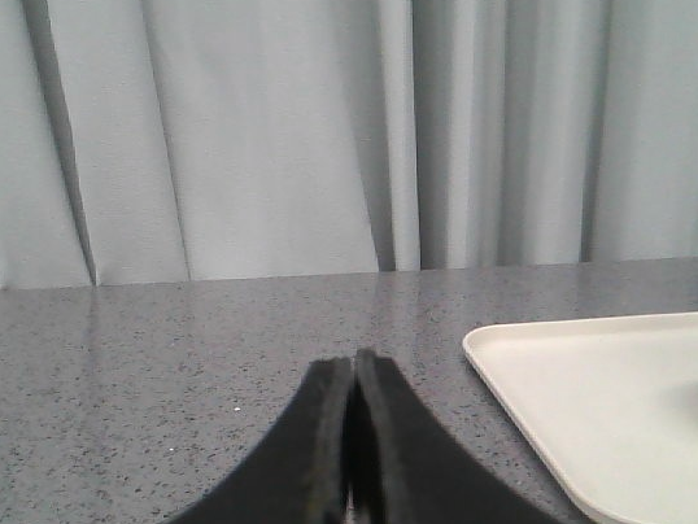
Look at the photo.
<question>Pick the farther one: the spot at pixel (314,463) or the spot at pixel (539,235). Return JSON.</question>
<answer>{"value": "spot at pixel (539,235)"}</answer>
<question>Work out whether the spot at pixel (496,415) or the spot at pixel (66,131) is the more distant one. Return JSON.</question>
<answer>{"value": "spot at pixel (66,131)"}</answer>
<question>Work out how far the spot at pixel (243,463) is from the camera's viewpoint. In centimeters, please. No need to be exact. Return JSON.</question>
<answer>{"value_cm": 8}</answer>
<question>At what distance from the camera does the spot at pixel (51,276) appear (centimeters)? No need to be exact. Return JSON.</question>
<answer>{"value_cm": 61}</answer>
<question>Give me the depth of the spot at pixel (104,95). In centimeters, please. No need to be exact. Return JSON.</question>
<answer>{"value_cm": 56}</answer>
<question>Tell me the distance between the spot at pixel (314,463) and the spot at pixel (66,131). In centimeters, please. No need to be exact. Return JSON.</question>
<answer>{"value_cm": 58}</answer>
